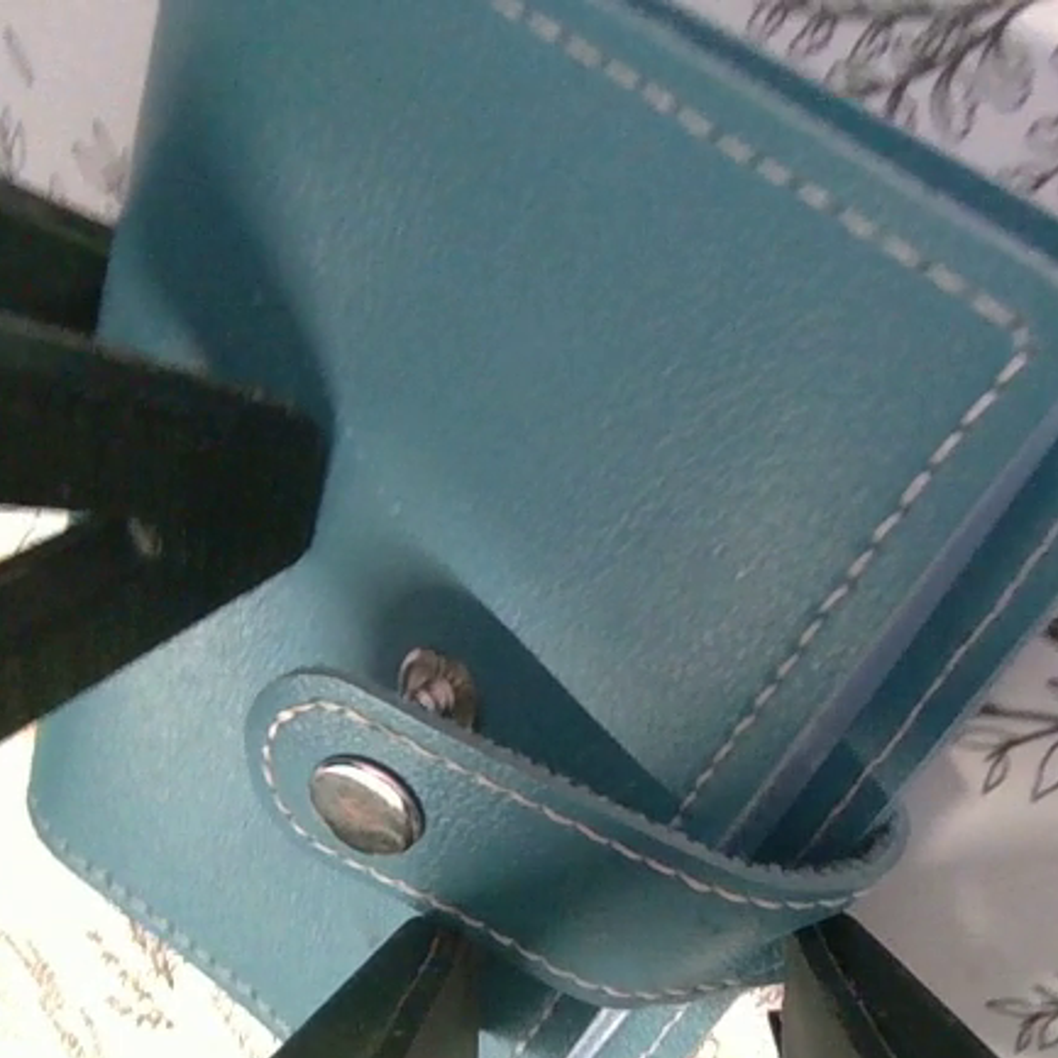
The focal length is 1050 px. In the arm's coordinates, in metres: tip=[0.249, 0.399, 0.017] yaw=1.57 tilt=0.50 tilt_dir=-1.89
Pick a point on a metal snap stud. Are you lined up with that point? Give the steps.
Metal snap stud: at (362, 800)
Where the gripper would land: (644, 968)
Offset right in the image ~ -0.017 m
Offset up in the image ~ 0.020 m
Image right, in the arm's axes = (cos(yaw), sin(yaw)) = (cos(1.57), sin(1.57)) = (0.001, 1.000)
Image up, in the arm's axes = (-sin(yaw), cos(yaw)) = (-1.000, 0.001)
Move = offset right * image right + offset up * image up = -0.017 * (0.001, 1.000) + 0.020 * (-1.000, 0.001) = (-0.020, -0.017) m
Goal = tip + move = (0.249, 0.399) + (-0.020, -0.017) = (0.229, 0.382) m
Distance to move = sqrt((-0.020)**2 + (-0.017)**2) = 0.026 m
Lined up (within 0.02 m)? 0.026 >= 0.02, so no
